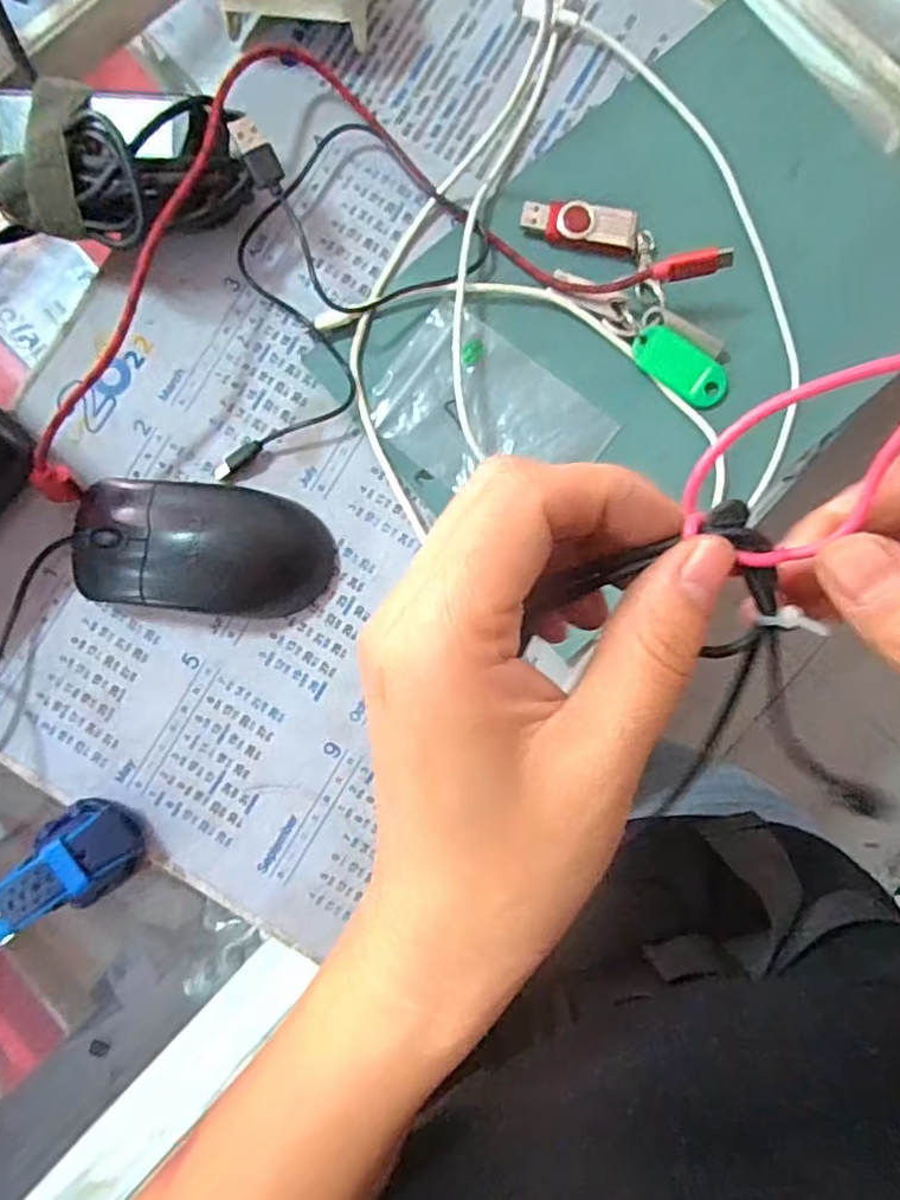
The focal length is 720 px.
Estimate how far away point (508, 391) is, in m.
0.332
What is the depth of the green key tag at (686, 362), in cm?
33.1
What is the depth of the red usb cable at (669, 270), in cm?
31.3
